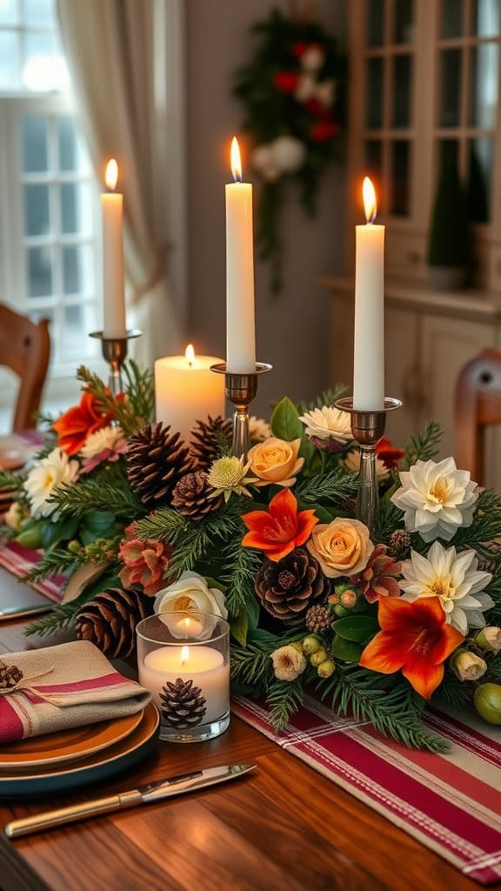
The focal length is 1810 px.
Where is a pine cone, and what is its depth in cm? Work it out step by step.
Position in the image: (156, 463)
Endpoints: (150, 509), (160, 421)
Span in the image = √((160 − 150)² + (509 − 421)²) = 89 px
Real span ≈ 7.4 cm
Distance from the camera = focal length × real span ÷ span in the image = 1810 × 7.4 ÷ 89 = 150.5 cm
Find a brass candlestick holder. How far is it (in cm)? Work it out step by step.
Position in the image: (367, 445)
Endpoints: (367, 411), (370, 533)
Span in the image = √((370 − 367)² + (533 − 411)²) = 122 px
Real span ≈ 9.7 cm
Distance from the camera = focal length × real span ÷ span in the image = 1810 × 9.7 ÷ 122 = 143.9 cm
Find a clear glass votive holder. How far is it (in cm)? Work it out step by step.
Position in the image: (186, 673)
Endpoints: (175, 612), (200, 741)
Span in the image = √((200 − 175)² + (741 − 612)²) = 131 px
Real span ≈ 10.0 cm
Distance from the camera = focal length × real span ÷ span in the image = 1810 × 10.0 ÷ 131 = 138.2 cm
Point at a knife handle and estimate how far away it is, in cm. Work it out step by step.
Position in the image: (71, 814)
Endpoints: (3, 830), (141, 796)
Span in the image = √((141 − 3)² + (830 − 796)²) = 142 px
Real span ≈ 9.9 cm
Distance from the camera = focal length × real span ÷ span in the image = 1810 × 9.9 ÷ 142 = 126.2 cm
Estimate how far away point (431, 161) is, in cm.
364.2
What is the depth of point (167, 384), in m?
1.611
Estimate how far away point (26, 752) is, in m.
1.315
